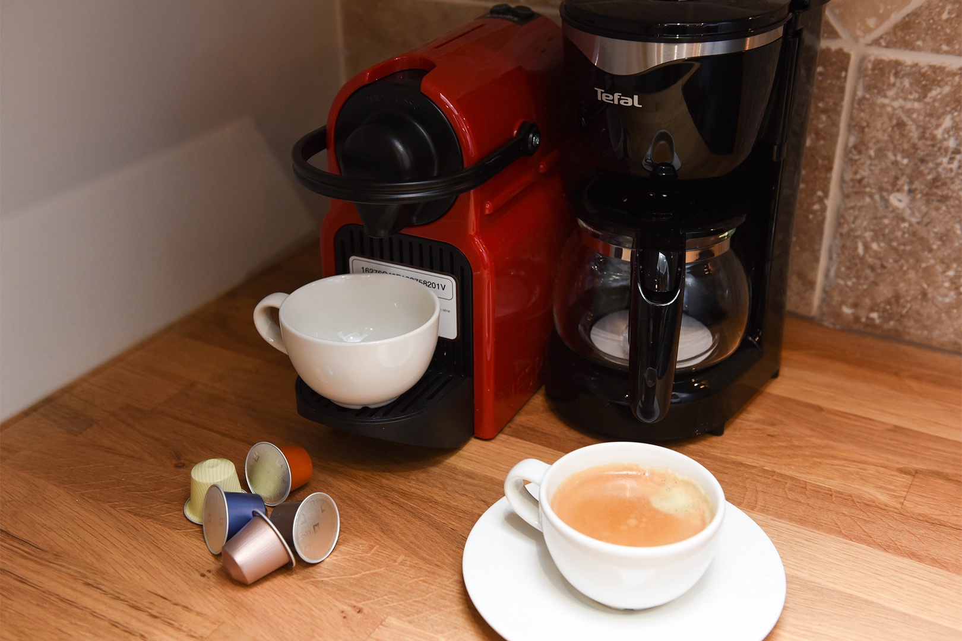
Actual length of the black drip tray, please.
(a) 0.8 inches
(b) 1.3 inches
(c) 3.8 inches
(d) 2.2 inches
c
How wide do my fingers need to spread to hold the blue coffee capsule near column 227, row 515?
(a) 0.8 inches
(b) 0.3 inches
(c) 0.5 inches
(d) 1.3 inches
d
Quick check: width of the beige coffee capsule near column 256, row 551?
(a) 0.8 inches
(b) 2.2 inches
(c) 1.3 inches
c
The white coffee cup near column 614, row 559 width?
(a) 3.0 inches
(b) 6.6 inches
a
